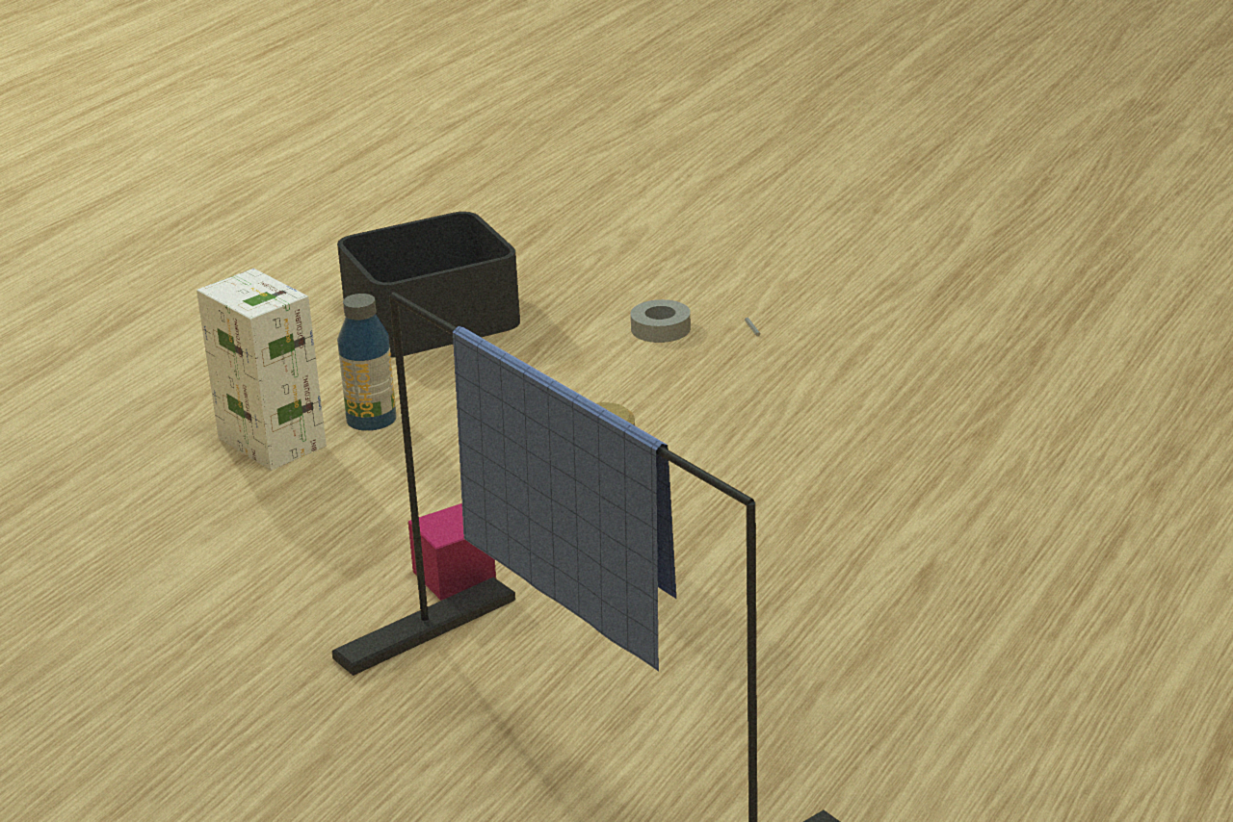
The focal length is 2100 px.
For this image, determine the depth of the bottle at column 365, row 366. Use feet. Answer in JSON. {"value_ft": 6.5}
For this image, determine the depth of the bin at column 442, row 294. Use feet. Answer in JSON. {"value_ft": 7.0}
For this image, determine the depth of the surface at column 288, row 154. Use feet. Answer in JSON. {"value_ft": 8.7}
